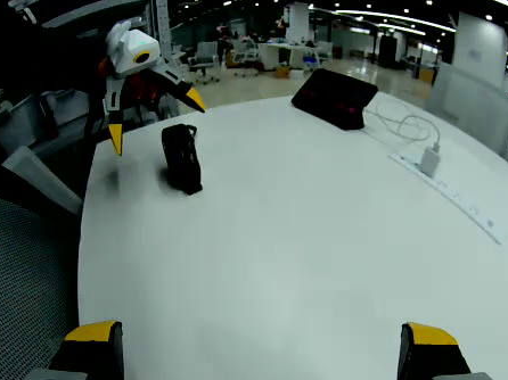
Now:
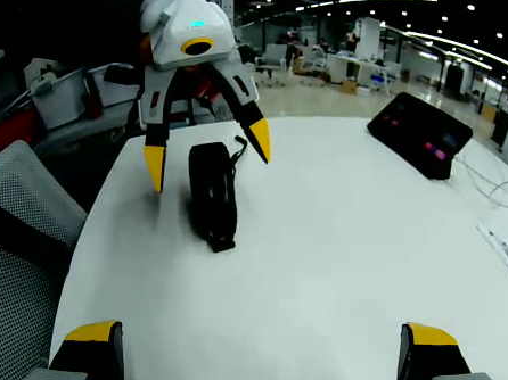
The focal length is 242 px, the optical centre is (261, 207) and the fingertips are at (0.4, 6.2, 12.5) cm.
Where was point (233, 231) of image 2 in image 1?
[200, 179]
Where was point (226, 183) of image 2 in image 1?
[190, 148]
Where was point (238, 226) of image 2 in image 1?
[202, 179]
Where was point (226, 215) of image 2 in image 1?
[193, 169]
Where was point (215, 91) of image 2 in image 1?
[161, 92]
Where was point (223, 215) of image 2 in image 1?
[192, 169]
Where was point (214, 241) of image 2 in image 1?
[188, 188]
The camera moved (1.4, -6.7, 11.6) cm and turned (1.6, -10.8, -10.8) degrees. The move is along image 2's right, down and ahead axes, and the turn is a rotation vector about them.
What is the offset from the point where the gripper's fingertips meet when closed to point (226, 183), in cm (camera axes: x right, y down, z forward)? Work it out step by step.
Match in image 1: (190, 148)
Lens distortion: too large to triangulate
Depth by eye ≈ 24.0 cm
Right of the camera = (x - centre x) · depth / focal length = (226 - 261) · 24.0 / 242 = -3.5 cm
Down from the camera = (y - centre y) · depth / focal length = (183 - 207) · 24.0 / 242 = -2.4 cm
Offset = (right, down, depth) - fingertips = (-3.5, -2.4, 24.0) - (0.4, 6.2, 12.5) = (-3.9, -8.6, 11.5) cm
Between the fingers? no
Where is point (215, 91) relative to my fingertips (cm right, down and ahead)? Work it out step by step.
Match in image 1: (161, 92)
Lens distortion: too large to triangulate
Depth by eye ≈ 25.0 cm
Right of the camera ≈ -5.2 cm
Down from the camera ≈ -13.2 cm
Offset = (right, down, depth) - fingertips = (-5.2, -13.2, 25.0) - (0.4, 6.2, 12.5) = (-5.6, -19.4, 12.5) cm
Between the fingers? no
